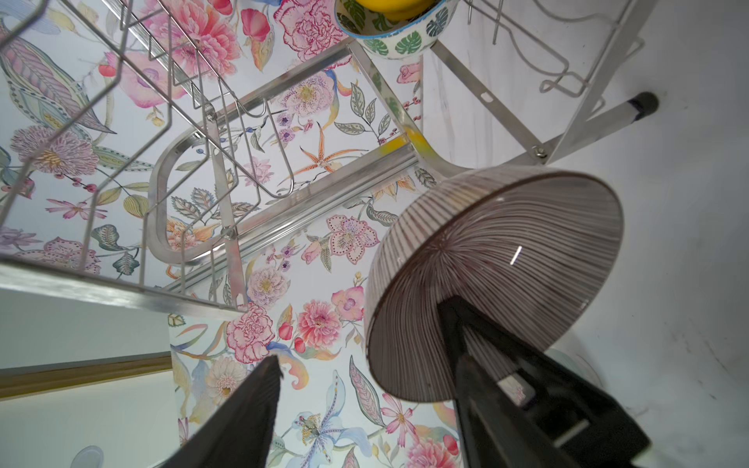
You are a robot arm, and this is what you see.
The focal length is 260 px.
Which edge of the photo, right or left, is the dish rack at (170, 296) nearer to?
A) right B) left
B
Which way should the camera pan to push the dish rack at (170, 296) out of the frame as quickly as possible: left or right?
A) right B) left
A
